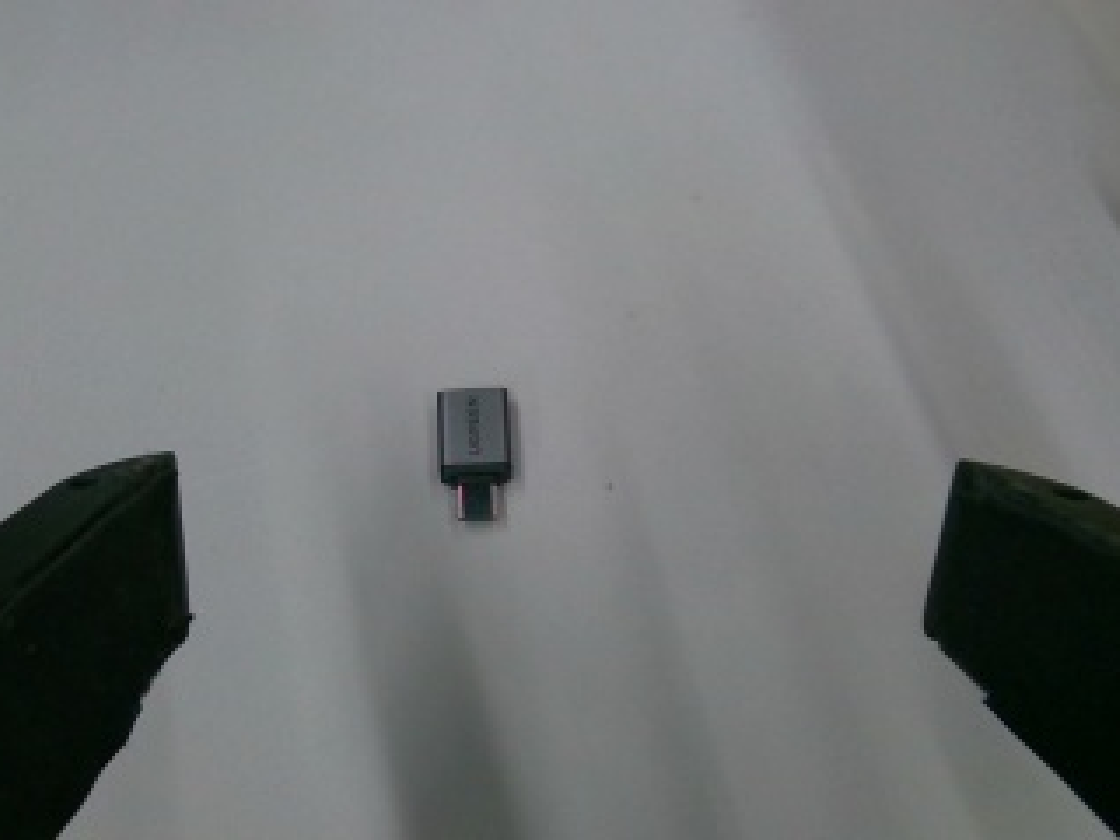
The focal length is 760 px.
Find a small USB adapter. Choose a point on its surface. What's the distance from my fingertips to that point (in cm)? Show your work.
Where the fingertips would meet: pixel (538, 464), depth: about 11.2 cm
Small USB adapter: pixel (477, 407), depth: about 15.4 cm
Ahead = object depth - fingertip depth = 15.4 - 11.2 = 4.2 cm
Right of the fingertips: about -0.9 cm
Down from the fingertips: about -0.9 cm
Straight-line distance = sqrt(ahead^2 + right^2 + down^2) = sqrt(4.2^2 + (-0.9)^2 + (-0.9)^2) = 4.4 cm
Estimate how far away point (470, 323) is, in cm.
16.8
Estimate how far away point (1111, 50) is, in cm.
18.9
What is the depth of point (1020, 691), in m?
0.078
